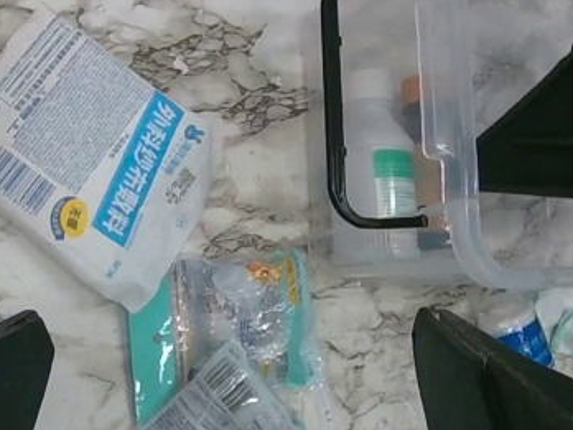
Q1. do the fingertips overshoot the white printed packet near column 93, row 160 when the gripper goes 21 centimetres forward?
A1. yes

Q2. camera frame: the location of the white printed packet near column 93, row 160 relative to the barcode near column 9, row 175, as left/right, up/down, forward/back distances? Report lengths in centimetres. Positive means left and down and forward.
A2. -3.0, -0.8, 1.8

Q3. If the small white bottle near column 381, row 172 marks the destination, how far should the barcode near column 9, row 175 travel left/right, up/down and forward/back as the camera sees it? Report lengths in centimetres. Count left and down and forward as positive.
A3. -16.2, -0.7, 5.1

